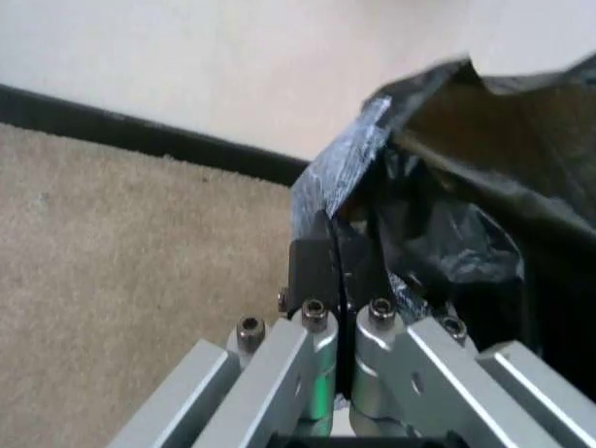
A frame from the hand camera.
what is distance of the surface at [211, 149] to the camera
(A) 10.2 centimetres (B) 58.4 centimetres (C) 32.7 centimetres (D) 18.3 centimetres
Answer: (B)
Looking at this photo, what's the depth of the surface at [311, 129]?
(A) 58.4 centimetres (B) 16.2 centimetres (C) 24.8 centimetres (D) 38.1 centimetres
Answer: (A)
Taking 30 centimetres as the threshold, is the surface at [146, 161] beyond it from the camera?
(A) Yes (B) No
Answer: (A)
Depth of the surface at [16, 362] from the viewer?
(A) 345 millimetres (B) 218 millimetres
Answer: (A)
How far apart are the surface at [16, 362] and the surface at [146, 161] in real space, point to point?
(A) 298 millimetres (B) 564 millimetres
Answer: (A)
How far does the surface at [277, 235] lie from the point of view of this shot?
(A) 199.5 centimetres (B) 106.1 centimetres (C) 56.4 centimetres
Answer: (C)
